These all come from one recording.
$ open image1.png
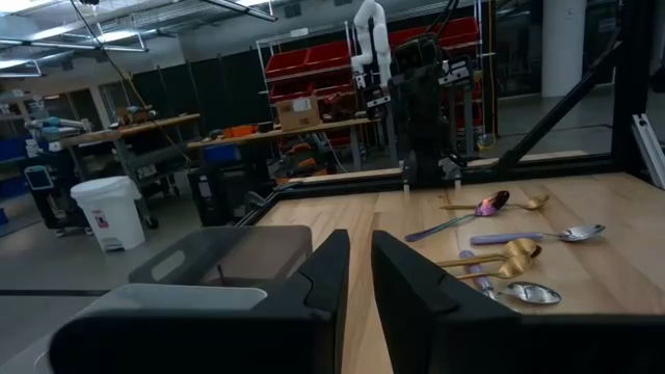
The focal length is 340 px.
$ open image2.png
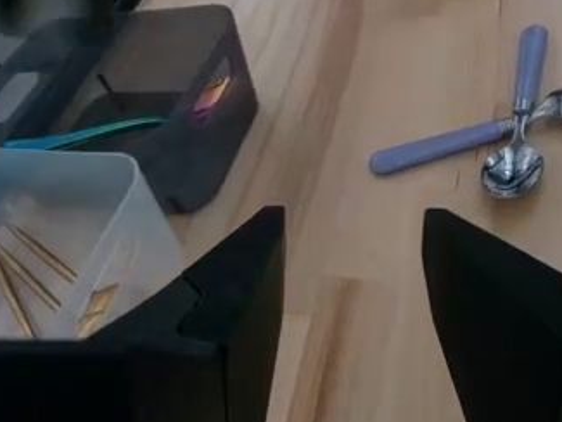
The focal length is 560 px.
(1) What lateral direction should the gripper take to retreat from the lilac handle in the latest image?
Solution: Left.
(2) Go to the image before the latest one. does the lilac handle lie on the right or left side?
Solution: Right.
